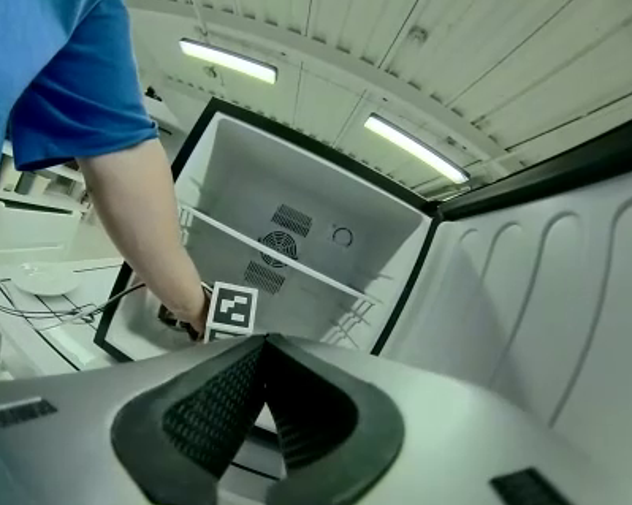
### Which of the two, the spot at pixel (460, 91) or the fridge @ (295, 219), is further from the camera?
the spot at pixel (460, 91)

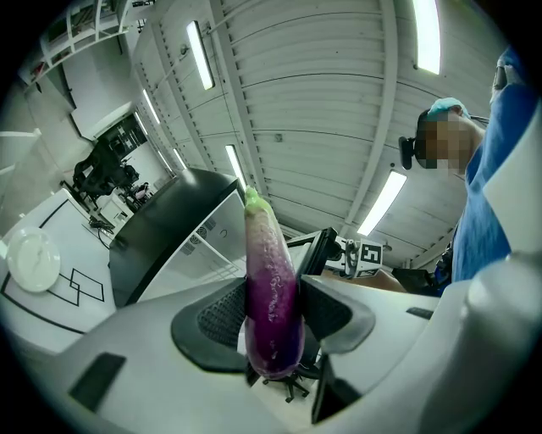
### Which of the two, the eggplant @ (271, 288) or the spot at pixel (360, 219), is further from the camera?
the spot at pixel (360, 219)

